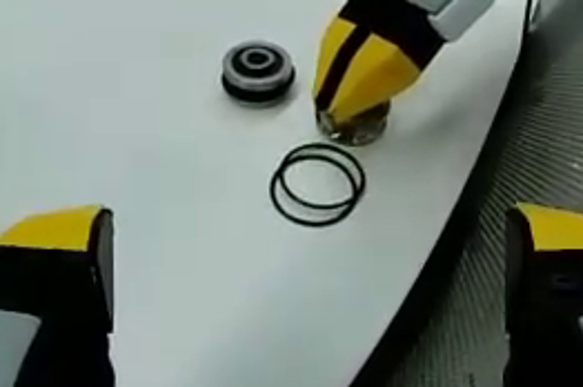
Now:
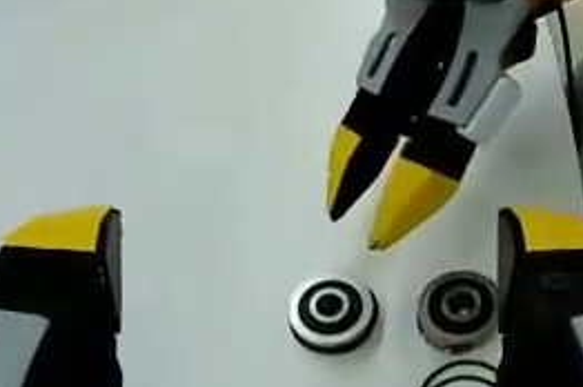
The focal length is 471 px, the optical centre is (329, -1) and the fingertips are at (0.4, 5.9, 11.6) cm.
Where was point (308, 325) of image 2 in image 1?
[237, 66]
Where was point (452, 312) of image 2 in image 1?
[354, 128]
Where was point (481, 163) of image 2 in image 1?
[444, 63]
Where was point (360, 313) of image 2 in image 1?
[280, 69]
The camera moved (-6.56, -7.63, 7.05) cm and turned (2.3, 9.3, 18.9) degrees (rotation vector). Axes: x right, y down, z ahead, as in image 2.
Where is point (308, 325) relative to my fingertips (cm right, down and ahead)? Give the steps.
In image 1: (237, 66)
Lens distortion: too large to triangulate
Depth ≈ 18.4 cm
Right of the camera ≈ -1.0 cm
Down from the camera ≈ 15.5 cm
From the fingertips = (right, down, depth) − fingertips = (-1.0, 15.5, 18.4) − (0.4, 5.9, 11.6) = (-1.4, 9.6, 6.8) cm
Between the fingers? no
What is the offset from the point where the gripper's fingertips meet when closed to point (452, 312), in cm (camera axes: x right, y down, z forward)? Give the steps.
In image 1: (354, 128)
Lens distortion: too large to triangulate
Depth ≈ 17.9 cm
Right of the camera ≈ 5.7 cm
Down from the camera ≈ 14.6 cm
From the fingertips = (right, down, depth) − fingertips = (5.7, 14.6, 17.9) − (0.4, 5.9, 11.6) = (5.3, 8.7, 6.3) cm
Between the fingers? no
